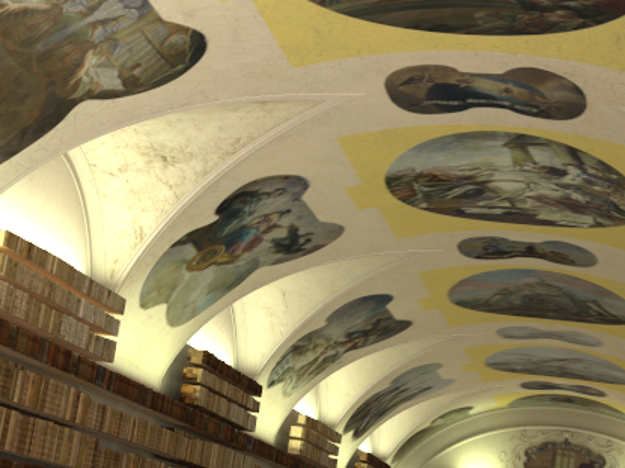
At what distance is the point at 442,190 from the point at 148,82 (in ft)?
22.7

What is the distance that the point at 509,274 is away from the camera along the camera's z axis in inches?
1016

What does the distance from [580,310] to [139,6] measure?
1675cm

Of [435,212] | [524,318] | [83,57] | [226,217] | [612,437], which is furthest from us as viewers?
[612,437]

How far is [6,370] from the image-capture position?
602 inches

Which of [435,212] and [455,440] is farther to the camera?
[455,440]

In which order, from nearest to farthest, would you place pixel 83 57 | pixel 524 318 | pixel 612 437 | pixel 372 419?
pixel 83 57 → pixel 524 318 → pixel 372 419 → pixel 612 437

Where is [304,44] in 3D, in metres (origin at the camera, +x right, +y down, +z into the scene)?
(-0.09, -2.15, 15.07)

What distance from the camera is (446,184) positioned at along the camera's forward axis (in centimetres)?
2032

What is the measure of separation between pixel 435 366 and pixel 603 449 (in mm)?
9990

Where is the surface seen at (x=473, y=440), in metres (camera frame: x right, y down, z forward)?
(5.06, 6.49, 42.72)

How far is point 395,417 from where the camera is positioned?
134 ft

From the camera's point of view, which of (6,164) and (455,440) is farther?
(455,440)

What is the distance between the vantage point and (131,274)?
62.6 feet

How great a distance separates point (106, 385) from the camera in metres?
18.3

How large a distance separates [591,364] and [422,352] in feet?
15.4

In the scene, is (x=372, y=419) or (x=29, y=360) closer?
(x=29, y=360)

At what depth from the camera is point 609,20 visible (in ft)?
44.7

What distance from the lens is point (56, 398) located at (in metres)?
16.7

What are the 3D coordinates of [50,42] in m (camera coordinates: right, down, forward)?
(-2.66, -1.94, 13.38)

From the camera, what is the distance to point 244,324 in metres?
26.2

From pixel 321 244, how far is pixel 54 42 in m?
9.59

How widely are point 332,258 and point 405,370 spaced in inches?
433
